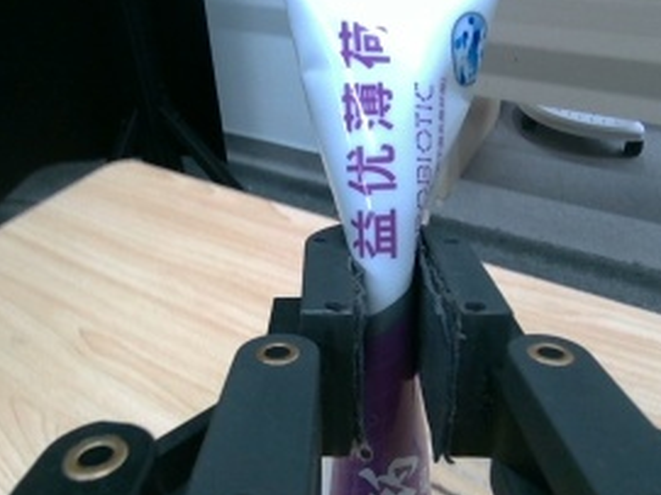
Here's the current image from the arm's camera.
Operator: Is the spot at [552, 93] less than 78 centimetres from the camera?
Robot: no
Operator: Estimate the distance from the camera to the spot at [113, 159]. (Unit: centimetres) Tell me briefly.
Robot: It's about 146.1 centimetres away.
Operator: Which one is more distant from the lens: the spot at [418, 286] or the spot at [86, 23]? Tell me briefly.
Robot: The spot at [86, 23] is more distant.
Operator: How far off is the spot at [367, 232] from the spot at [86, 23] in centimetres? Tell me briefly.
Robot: Roughly 155.2 centimetres.
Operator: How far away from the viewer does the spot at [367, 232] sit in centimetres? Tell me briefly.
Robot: Approximately 8.8 centimetres.
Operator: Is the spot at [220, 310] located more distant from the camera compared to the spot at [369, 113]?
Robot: yes
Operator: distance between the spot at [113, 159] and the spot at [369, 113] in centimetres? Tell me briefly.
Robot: Roughly 152.1 centimetres in a straight line.
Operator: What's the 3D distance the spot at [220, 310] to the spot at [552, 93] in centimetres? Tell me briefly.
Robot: Estimated: 111.8 centimetres.
